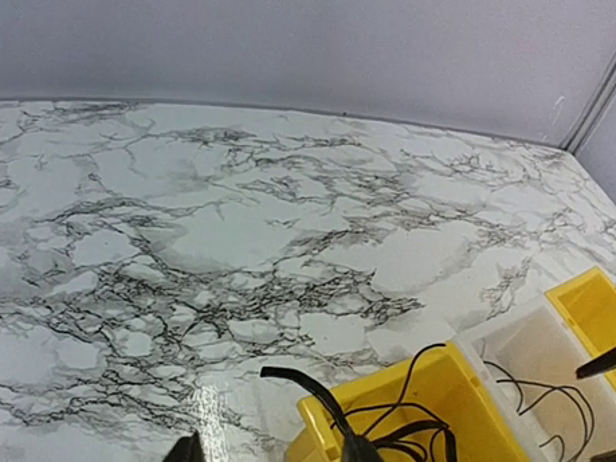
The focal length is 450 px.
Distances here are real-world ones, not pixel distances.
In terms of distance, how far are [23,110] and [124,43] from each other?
0.149 meters

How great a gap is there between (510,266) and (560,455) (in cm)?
23.0

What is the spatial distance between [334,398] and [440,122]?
1.972ft

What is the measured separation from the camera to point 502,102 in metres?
0.729

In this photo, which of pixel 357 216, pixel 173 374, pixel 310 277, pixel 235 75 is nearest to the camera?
pixel 173 374

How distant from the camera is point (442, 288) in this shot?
17.21 inches

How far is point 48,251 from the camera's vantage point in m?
0.336

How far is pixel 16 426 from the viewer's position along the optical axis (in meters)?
0.234

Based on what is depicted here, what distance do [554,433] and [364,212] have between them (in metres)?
0.295

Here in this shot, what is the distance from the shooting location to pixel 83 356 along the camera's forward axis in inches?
11.25

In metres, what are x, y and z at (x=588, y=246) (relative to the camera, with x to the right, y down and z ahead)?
(0.414, 0.024, 0.583)

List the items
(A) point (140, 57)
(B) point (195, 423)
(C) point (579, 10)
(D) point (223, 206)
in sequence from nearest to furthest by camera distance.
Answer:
(B) point (195, 423) < (D) point (223, 206) < (A) point (140, 57) < (C) point (579, 10)

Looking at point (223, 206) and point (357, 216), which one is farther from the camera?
point (357, 216)

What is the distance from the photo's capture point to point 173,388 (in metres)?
0.291

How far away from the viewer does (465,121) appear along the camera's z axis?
0.738 meters

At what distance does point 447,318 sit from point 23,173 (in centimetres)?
43.7

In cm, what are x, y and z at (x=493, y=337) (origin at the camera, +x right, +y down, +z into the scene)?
(14.0, 8.0, 31.7)

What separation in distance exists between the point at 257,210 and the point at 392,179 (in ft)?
0.629

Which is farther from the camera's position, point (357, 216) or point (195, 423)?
point (357, 216)

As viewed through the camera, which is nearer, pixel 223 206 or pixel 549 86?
pixel 223 206

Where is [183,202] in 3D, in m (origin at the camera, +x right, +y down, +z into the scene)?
(-0.120, -0.028, 0.423)

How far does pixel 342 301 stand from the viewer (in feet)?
1.281

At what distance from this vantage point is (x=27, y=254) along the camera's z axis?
328 mm
